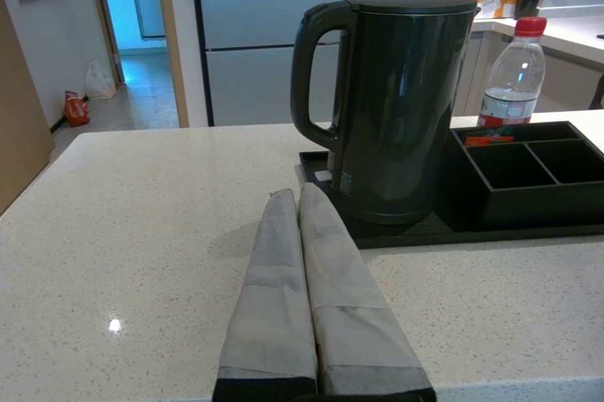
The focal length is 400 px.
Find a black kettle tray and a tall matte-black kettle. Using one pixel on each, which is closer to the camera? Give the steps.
Black kettle tray: pixel (441, 229), depth ≈ 50.0 cm
Tall matte-black kettle: pixel (405, 33), depth ≈ 38.7 cm
Compare the depths: 38.7 < 50.0
Closer: tall matte-black kettle
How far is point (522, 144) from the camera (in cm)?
50.7
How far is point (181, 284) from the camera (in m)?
0.432
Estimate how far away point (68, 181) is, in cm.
63.6
